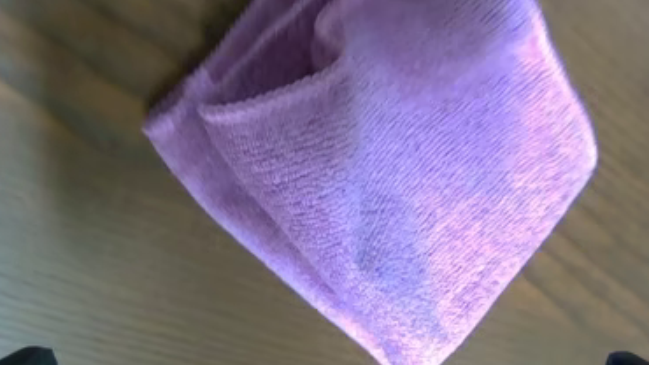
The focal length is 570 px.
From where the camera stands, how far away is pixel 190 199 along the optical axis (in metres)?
0.194

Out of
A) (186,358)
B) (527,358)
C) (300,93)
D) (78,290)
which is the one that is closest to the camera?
(300,93)

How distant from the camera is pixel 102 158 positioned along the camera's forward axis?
17.8cm

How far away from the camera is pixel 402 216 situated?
0.642 ft

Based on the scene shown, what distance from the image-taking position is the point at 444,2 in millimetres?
175

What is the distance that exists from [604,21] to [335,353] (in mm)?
203

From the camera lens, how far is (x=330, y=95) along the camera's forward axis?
0.534 feet

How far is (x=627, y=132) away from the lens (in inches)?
11.85

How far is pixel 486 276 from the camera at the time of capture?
0.731 feet

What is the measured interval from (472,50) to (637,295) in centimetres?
23.0

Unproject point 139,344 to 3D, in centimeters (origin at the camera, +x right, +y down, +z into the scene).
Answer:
(-6.4, 5.6, 19.5)

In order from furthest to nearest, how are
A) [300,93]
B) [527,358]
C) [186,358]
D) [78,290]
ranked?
[527,358], [186,358], [78,290], [300,93]

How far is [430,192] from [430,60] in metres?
0.046

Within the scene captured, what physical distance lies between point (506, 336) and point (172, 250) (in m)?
0.178

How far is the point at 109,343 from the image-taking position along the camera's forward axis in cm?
19.0

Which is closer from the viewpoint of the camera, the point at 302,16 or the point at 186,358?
the point at 302,16

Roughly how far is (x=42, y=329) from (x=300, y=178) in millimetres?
96

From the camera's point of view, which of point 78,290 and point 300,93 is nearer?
point 300,93

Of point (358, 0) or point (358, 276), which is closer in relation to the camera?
point (358, 0)

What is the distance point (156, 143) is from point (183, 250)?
4.0cm

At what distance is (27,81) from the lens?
0.164m

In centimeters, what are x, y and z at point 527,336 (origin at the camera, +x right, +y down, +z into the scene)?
(10.4, 7.9, 29.4)

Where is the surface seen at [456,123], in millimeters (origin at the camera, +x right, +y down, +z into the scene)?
(46, -20, 197)
